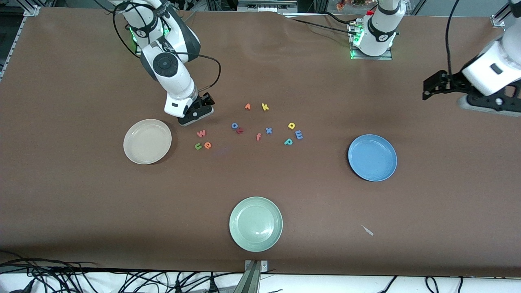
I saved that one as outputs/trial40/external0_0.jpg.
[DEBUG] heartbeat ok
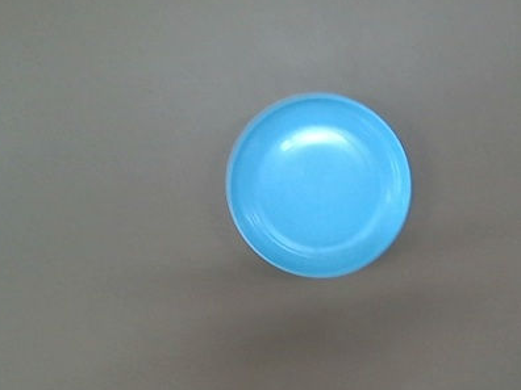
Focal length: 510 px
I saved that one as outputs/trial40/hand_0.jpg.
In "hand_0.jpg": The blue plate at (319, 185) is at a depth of 56.7cm.
